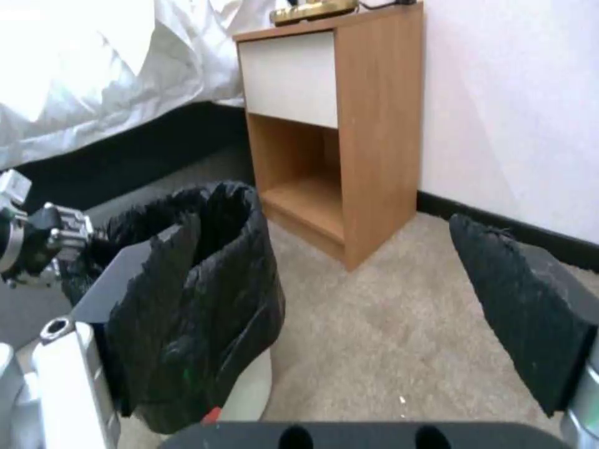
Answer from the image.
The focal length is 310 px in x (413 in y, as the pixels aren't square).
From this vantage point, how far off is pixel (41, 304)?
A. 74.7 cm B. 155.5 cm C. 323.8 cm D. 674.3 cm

A. 74.7 cm

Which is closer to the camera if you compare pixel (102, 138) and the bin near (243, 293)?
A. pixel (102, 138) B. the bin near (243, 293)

B. the bin near (243, 293)

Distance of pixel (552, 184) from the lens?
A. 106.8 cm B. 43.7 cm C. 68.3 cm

C. 68.3 cm

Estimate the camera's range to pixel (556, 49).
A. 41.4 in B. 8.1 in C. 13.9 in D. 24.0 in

D. 24.0 in

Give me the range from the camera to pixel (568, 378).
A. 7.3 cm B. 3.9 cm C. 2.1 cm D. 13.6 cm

A. 7.3 cm

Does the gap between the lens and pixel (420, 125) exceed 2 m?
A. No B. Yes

A. No

